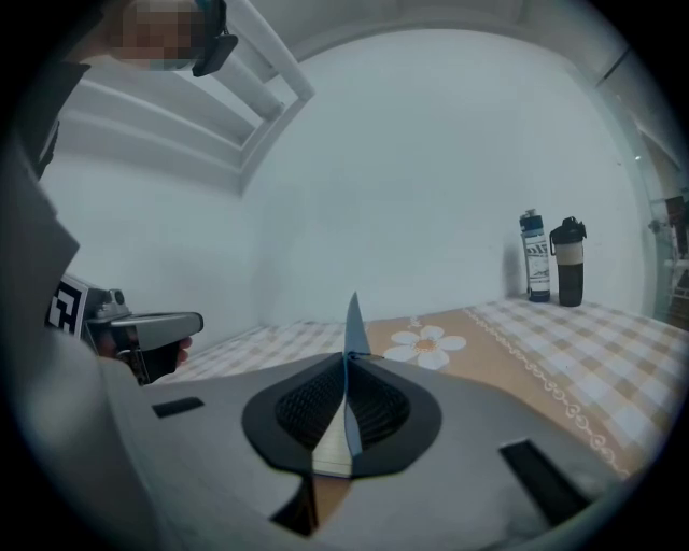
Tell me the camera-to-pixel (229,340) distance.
549mm

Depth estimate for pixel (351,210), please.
556mm

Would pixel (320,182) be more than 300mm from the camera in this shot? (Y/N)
Y

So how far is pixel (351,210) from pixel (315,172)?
233mm

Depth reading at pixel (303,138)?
606mm

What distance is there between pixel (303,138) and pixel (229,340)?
934mm

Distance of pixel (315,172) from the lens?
592mm

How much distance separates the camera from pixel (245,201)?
727mm

